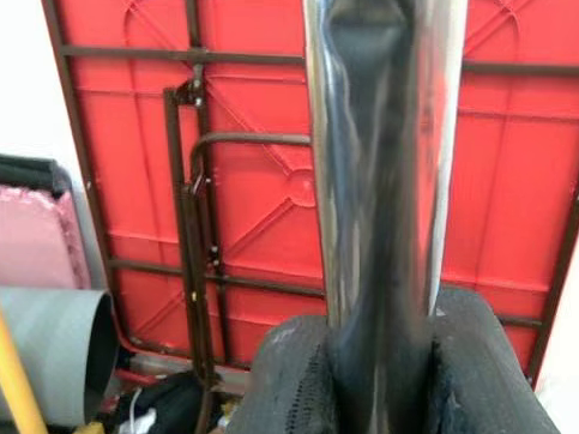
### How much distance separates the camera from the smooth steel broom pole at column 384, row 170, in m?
~0.067 m

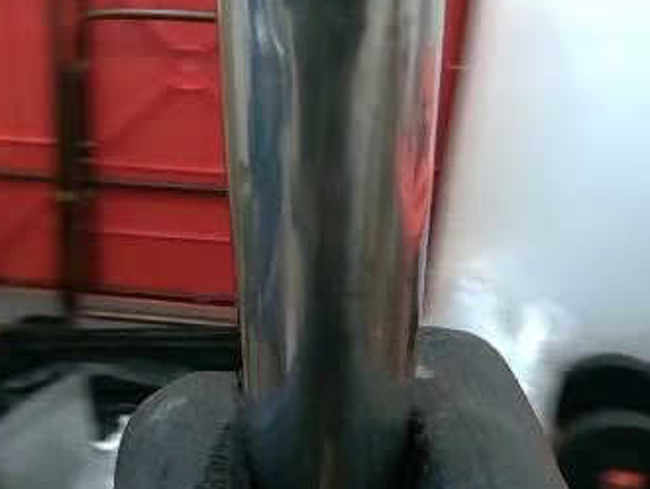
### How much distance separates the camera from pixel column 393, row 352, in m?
~0.073 m

